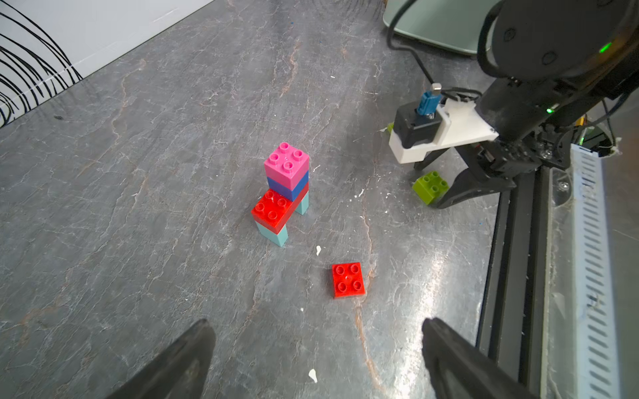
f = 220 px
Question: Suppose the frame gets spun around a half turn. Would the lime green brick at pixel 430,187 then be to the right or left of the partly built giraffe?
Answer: left

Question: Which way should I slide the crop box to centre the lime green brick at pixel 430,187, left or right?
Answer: right

